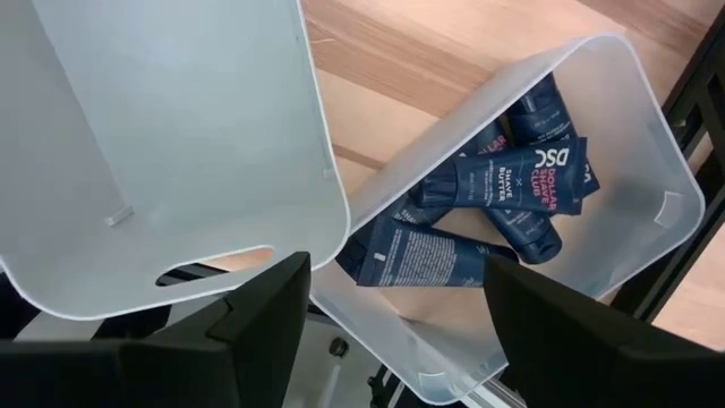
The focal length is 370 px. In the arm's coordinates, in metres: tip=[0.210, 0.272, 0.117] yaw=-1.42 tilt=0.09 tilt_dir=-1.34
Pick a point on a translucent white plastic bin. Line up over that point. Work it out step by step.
Translucent white plastic bin: at (640, 217)
Going straight down, the gripper lands at: (361, 163)
Offset right in the image ≈ 0.166 m
Offset up in the image ≈ -0.027 m
Image right, in the arm's axes = (cos(yaw), sin(yaw)) = (cos(-1.42), sin(-1.42)) = (0.150, -0.989)
Image up, in the arm's axes = (-sin(yaw), cos(yaw)) = (0.989, 0.150)
Move = offset right × image right + offset up × image up = 0.166 × (0.150, -0.989) + (-0.027) × (0.989, 0.150) = (-0.002, -0.168) m
Target = tip + move = (0.210, 0.272) + (-0.002, -0.168) = (0.208, 0.104) m
Length of the move = √((-0.002)² + (-0.168)²) = 0.168 m
Lined up before the move (within 0.02 m)? 0.168 ≥ 0.02, so no
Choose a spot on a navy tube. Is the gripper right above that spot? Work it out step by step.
Navy tube: at (419, 255)
Going straight down, the gripper lands at: (361, 163)
Offset right in the image ≈ 0.031 m
Offset up in the image ≈ -0.047 m
Image right, in the arm's axes = (cos(yaw), sin(yaw)) = (cos(-1.42), sin(-1.42)) = (0.150, -0.989)
Image up, in the arm's axes = (-sin(yaw), cos(yaw)) = (0.989, 0.150)
Move = offset right × image right + offset up × image up = 0.031 × (0.150, -0.989) + (-0.047) × (0.989, 0.150) = (-0.042, -0.038) m
Target = tip + move = (0.210, 0.272) + (-0.042, -0.038) = (0.168, 0.234) m
Length of the move = √((-0.042)² + (-0.038)²) = 0.057 m
Lined up (within 0.02 m)? 0.057 ≥ 0.02, so no
